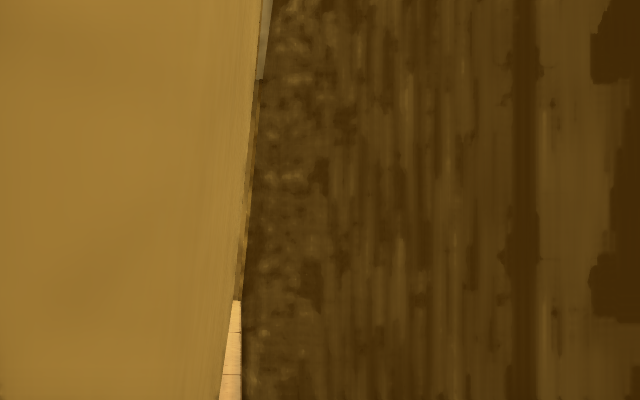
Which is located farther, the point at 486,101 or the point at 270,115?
the point at 270,115

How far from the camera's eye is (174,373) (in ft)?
0.888

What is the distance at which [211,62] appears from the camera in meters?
0.308

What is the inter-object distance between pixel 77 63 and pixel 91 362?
0.252 ft

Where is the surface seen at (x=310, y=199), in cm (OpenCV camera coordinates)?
(-1.2, -0.1, 51.6)

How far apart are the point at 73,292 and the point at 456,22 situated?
0.573ft

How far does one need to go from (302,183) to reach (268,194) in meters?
0.894

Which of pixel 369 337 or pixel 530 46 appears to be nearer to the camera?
pixel 530 46

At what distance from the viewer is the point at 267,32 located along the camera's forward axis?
4.648 metres

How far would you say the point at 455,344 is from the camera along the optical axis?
15.0 cm

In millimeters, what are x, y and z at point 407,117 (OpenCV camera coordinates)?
(49, -46, 218)

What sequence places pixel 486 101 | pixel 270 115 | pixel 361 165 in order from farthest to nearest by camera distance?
pixel 270 115 > pixel 361 165 > pixel 486 101

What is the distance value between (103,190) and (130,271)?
44 mm

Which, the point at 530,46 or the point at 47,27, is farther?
the point at 530,46

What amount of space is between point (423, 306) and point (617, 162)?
106mm

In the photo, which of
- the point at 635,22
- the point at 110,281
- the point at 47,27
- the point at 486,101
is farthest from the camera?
the point at 486,101

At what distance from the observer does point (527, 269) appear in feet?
0.382

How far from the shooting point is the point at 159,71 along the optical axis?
0.148m

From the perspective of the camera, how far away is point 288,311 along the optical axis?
0.622m

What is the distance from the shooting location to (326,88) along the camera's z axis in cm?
47.9

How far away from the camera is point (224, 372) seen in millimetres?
2457

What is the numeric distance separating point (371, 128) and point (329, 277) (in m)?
0.152

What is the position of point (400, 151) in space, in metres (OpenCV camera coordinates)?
(0.046, -0.028, 0.224)
